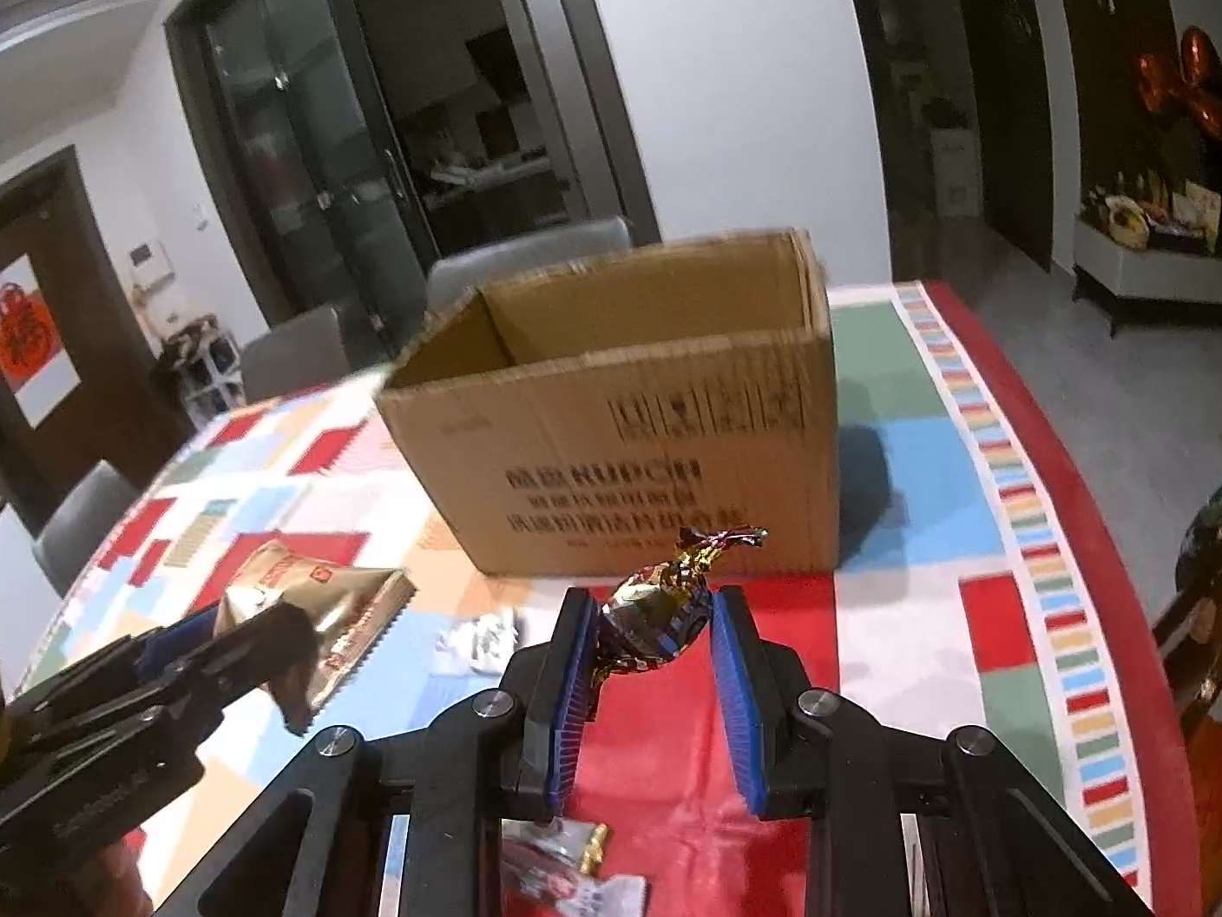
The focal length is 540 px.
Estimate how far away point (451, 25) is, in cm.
251.2
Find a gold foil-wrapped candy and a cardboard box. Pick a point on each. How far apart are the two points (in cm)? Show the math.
Gold foil-wrapped candy: at (656, 610), depth ≈ 11.6 cm
Cardboard box: at (584, 410), depth ≈ 23.8 cm
Offset in the image plane ≈ 6.4 cm
Depth offset = 23.8 − 11.6 = 12.2 cm
Total distance = √(offset in the image plane² + depth offset²) = √(6.4² + 12.2²) = 13.8 cm
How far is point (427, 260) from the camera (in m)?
1.56
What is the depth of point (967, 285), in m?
2.07
